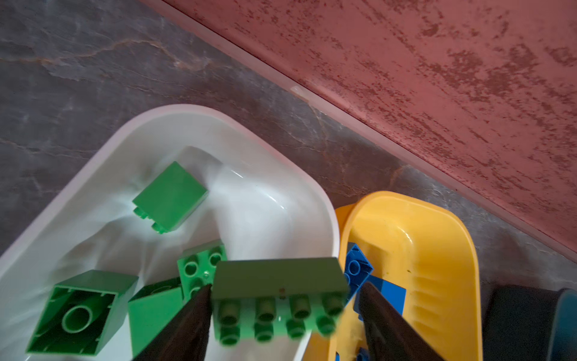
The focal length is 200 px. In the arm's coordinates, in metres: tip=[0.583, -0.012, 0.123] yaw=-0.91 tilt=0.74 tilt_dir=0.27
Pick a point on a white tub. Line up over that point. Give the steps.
White tub: pixel (174, 109)
Spot straight below the gripper: (284, 296)
Gap right in the picture ≈ -0.059 m
Gap up in the picture ≈ 0.098 m
Picture right, in the arm's axes = (cos(yaw), sin(yaw)) = (cos(-0.91), sin(-0.91)) = (0.614, -0.790)
Picture up, in the arm's axes = (-sin(yaw), cos(yaw)) = (0.790, 0.614)
Move = gap right × picture right + gap up × picture up = -0.059 × (0.614, -0.790) + 0.098 × (0.790, 0.614) = (0.041, 0.107) m
Target = tip + move = (0.583, -0.012) + (0.041, 0.107) = (0.624, 0.095) m
Distance to move = √(0.041² + 0.107²) = 0.115 m
Already lined up (within 0.02 m)? 0.115 ≥ 0.02, so no
